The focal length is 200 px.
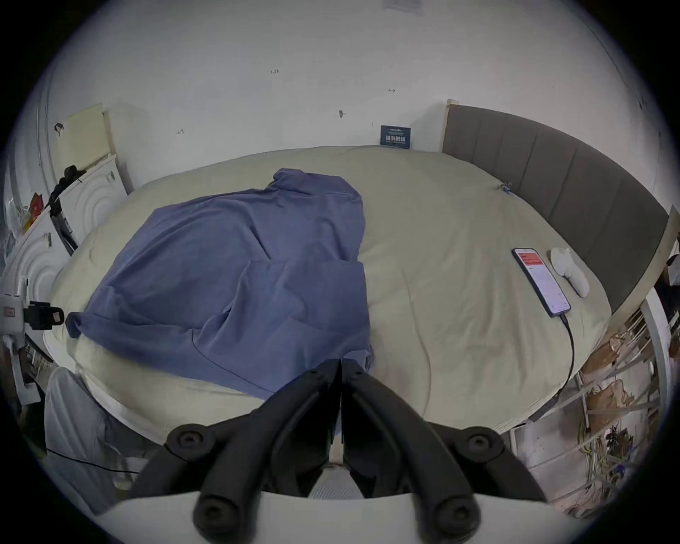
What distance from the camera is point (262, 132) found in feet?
2.903

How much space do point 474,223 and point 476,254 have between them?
110 mm

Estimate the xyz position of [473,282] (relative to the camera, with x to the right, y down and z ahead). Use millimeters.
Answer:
(202, 15, 263)

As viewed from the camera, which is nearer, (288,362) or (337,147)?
(288,362)

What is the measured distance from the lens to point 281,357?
18.0 centimetres

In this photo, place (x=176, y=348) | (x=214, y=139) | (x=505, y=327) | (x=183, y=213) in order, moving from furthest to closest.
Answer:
(x=214, y=139) → (x=183, y=213) → (x=505, y=327) → (x=176, y=348)

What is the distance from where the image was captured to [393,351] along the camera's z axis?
0.201 meters

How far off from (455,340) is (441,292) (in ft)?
0.240

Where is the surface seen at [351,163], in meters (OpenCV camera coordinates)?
(0.040, -0.389, 0.649)

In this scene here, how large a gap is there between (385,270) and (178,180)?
1125mm

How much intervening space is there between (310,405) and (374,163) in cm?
73.4

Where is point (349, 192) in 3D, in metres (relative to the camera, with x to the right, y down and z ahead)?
(0.020, -0.166, 0.399)

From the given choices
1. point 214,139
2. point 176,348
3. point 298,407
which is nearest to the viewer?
point 298,407

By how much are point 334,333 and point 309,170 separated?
1.858 feet

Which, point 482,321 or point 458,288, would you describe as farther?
point 458,288

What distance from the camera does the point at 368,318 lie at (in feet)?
0.714

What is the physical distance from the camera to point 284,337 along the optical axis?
0.638 ft

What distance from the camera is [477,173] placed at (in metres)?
0.573

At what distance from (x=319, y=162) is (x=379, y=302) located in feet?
2.000

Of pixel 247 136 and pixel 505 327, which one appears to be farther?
pixel 247 136

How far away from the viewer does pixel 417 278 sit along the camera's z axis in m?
0.272

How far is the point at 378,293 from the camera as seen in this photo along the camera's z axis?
0.254 m

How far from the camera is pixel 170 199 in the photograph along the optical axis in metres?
0.538
